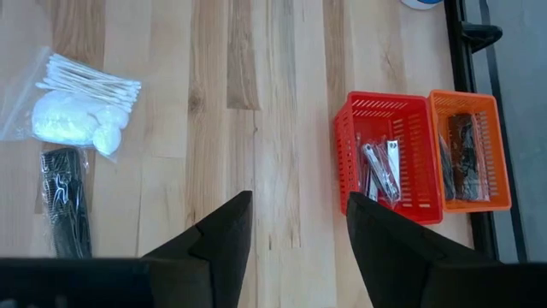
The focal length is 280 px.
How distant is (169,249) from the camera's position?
61mm

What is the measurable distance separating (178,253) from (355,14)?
16.97 inches

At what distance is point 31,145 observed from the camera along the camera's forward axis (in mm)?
261

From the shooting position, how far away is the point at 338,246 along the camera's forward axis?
337mm

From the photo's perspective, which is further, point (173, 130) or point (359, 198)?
point (173, 130)

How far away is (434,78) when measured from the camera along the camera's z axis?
1.395ft

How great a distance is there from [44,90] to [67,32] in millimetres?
67

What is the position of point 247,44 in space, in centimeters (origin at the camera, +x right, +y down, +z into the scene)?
(-3.3, -13.9, 34.3)

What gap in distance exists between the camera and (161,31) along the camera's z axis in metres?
0.314

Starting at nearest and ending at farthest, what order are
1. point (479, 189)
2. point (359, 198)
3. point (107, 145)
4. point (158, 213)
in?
point (359, 198) < point (107, 145) < point (158, 213) < point (479, 189)

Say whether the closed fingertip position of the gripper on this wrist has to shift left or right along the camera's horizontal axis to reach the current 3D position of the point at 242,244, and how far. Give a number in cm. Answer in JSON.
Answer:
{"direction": "left", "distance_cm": 2.0}

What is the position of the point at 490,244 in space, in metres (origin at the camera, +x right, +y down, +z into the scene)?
(0.306, 0.125, 0.387)

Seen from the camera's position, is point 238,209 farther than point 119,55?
No

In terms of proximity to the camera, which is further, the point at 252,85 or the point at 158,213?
the point at 252,85

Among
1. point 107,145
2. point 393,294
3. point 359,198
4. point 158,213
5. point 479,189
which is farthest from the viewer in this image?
point 479,189

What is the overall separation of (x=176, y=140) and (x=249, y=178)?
91 millimetres

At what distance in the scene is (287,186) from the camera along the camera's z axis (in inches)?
12.99

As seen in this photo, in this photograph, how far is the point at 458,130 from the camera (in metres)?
0.403

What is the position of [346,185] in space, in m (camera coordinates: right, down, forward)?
(0.086, 0.035, 0.328)

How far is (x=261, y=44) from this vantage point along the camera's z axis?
0.348m

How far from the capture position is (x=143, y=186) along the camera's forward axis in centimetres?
28.5

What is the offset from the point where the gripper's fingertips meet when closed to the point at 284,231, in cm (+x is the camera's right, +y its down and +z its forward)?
(0.1, 6.9, 21.1)

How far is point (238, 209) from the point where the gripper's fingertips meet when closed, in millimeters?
32

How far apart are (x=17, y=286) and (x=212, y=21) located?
1.150ft

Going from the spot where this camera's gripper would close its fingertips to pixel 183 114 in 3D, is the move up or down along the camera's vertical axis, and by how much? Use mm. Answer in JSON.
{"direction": "up", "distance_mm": 65}

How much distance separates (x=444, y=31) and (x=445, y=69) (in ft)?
0.220
